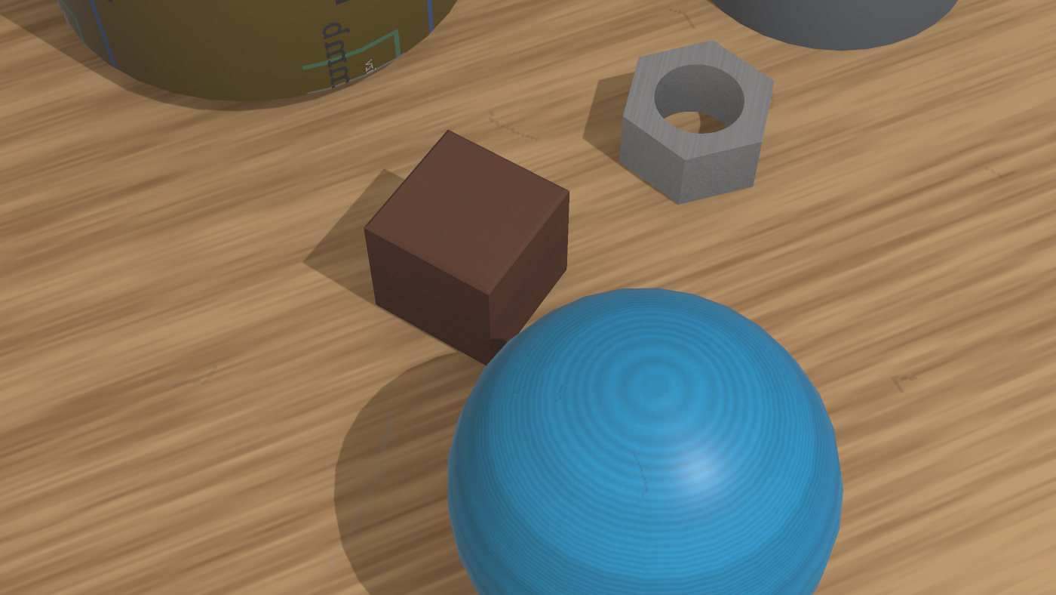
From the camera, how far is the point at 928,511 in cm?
24.7

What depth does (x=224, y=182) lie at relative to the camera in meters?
0.284

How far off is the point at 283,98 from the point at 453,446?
0.102 meters

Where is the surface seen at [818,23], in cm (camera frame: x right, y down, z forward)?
(5.7, -5.4, 29.6)

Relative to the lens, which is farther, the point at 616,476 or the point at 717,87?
the point at 717,87

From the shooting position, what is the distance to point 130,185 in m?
0.284

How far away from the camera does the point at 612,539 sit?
191mm

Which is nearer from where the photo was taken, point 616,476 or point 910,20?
point 616,476

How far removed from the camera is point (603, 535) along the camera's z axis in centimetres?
19.1

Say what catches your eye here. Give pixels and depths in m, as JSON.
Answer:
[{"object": "ball", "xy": [644, 457], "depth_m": 0.191}]

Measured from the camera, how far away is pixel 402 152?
28.8 cm

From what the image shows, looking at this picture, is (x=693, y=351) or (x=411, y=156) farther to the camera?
(x=411, y=156)

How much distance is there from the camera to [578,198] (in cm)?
28.2

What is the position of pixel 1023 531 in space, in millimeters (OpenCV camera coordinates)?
(81, 38, 245)

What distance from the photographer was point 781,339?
0.869ft

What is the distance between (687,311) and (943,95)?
0.115m

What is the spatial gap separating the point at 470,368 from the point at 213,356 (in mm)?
45

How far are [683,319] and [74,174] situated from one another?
137mm
